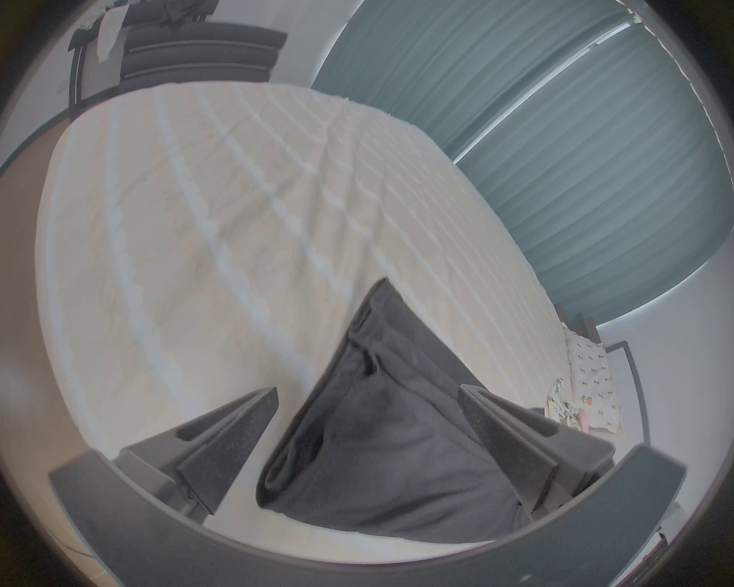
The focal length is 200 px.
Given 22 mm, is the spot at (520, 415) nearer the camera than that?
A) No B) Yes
A

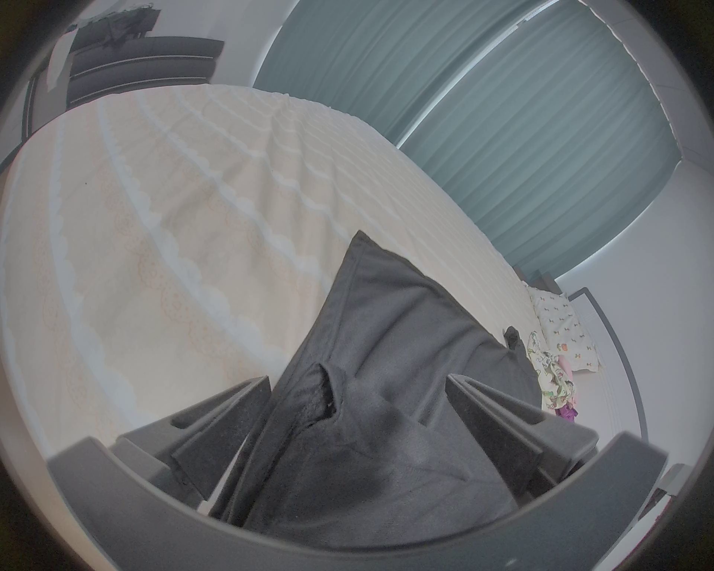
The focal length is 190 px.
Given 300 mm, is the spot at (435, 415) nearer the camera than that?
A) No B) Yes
B

